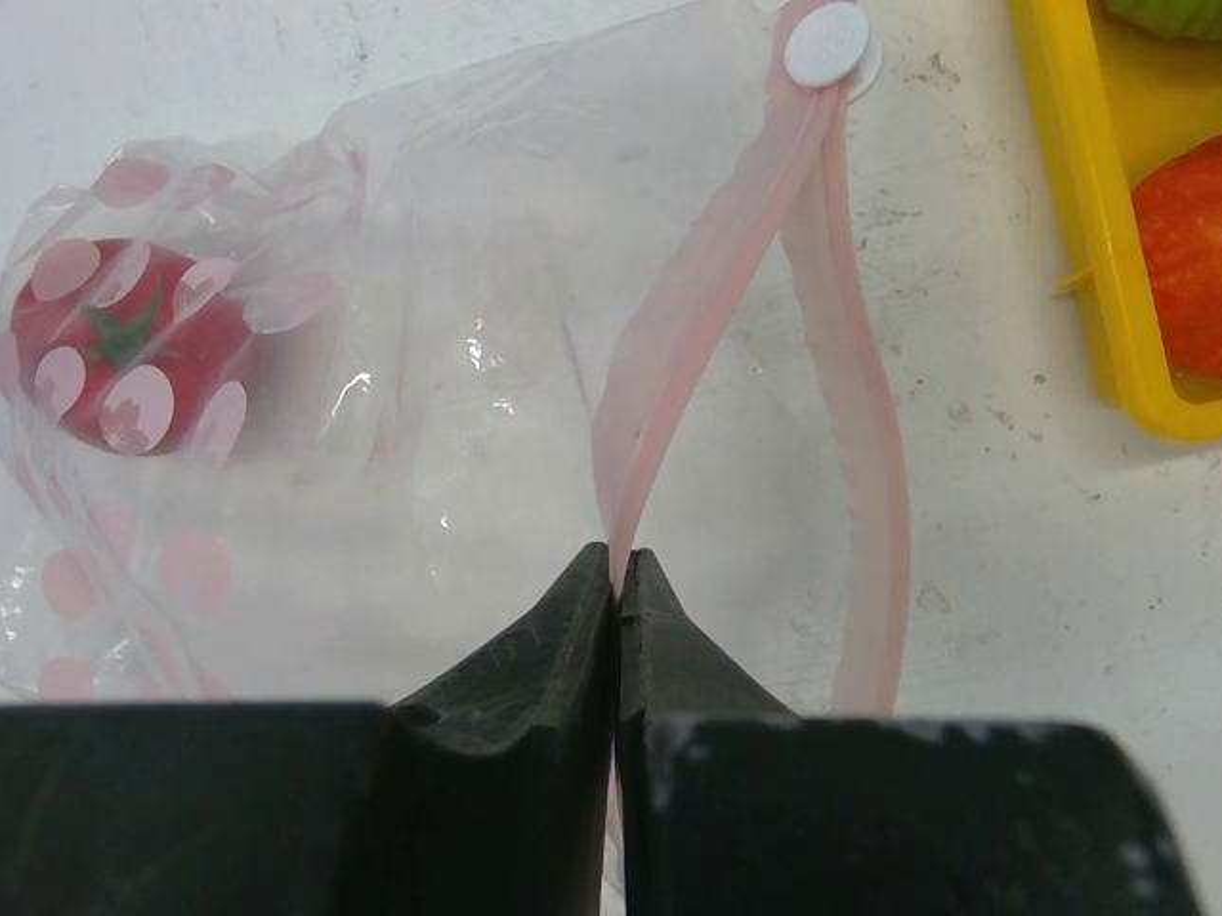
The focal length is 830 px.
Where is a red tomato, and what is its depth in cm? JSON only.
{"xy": [117, 353], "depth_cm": 28.3}
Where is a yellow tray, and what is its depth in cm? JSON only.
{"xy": [1135, 94], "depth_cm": 31.3}
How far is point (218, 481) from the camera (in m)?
0.354
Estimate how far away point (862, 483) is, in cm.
32.6
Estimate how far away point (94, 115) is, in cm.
36.0
